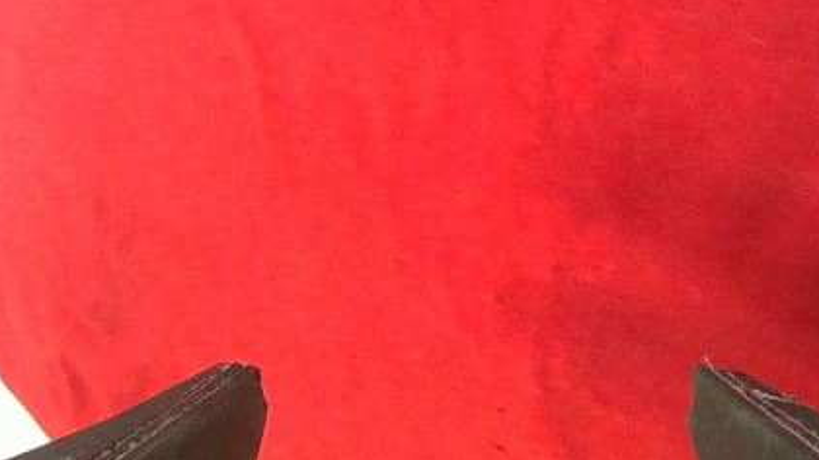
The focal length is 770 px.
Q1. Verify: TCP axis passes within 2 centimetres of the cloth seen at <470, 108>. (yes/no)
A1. Yes.

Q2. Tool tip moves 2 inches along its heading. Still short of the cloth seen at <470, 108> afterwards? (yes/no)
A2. Yes.

